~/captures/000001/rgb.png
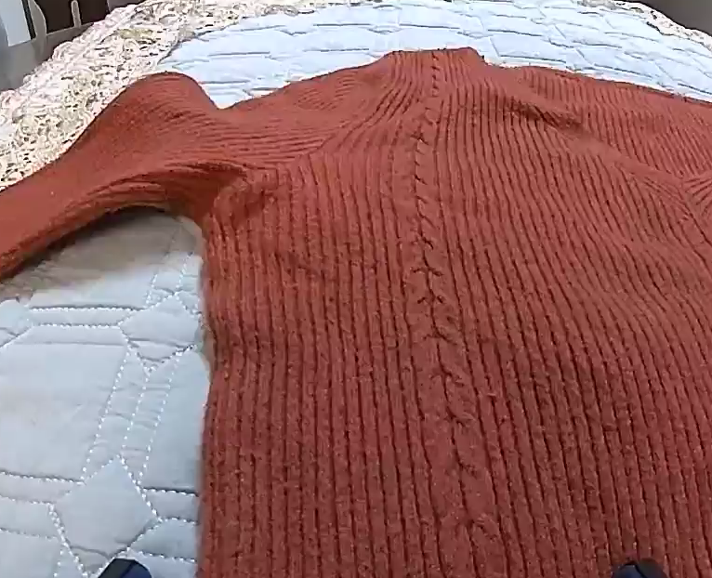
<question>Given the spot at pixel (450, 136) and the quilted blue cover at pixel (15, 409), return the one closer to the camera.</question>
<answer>quilted blue cover at pixel (15, 409)</answer>
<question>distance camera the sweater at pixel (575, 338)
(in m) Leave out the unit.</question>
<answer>0.143</answer>
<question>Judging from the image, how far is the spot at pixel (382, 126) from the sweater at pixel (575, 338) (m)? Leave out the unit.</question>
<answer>0.131</answer>
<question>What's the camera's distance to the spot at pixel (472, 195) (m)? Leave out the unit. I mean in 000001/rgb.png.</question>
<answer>0.195</answer>
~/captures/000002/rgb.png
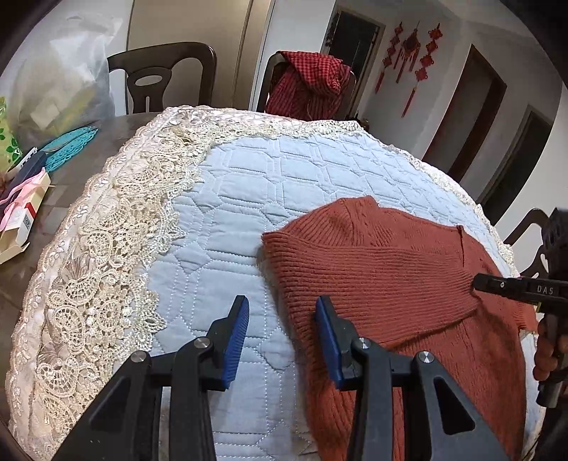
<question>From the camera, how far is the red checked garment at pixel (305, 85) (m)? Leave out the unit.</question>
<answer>0.709</answer>
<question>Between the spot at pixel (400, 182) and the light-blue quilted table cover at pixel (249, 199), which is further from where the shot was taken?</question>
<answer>spot at pixel (400, 182)</answer>
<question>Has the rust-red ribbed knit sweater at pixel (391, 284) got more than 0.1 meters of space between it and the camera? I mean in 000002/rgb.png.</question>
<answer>yes</answer>
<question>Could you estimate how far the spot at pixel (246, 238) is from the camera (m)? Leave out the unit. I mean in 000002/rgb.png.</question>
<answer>0.172</answer>
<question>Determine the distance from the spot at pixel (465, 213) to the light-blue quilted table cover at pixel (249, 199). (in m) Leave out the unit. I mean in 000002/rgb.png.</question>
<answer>0.439</answer>
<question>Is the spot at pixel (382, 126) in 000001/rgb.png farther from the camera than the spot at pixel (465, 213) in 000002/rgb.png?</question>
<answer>no</answer>
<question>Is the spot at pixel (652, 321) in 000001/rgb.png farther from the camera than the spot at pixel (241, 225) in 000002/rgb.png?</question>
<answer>no</answer>
